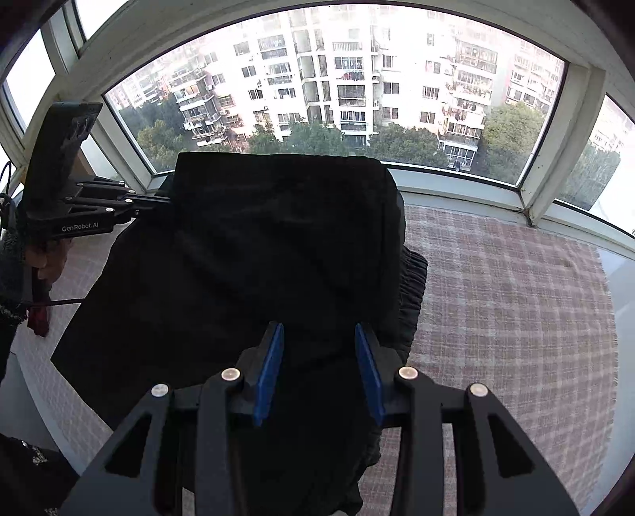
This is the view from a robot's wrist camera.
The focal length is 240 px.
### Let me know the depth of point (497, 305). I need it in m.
0.297 m.

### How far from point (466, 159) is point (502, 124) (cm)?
10.1 cm.

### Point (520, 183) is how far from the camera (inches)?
13.0 in.

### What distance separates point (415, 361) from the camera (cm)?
28.3 cm.

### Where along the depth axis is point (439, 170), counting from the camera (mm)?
384 mm.

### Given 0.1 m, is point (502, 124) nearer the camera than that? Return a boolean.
False

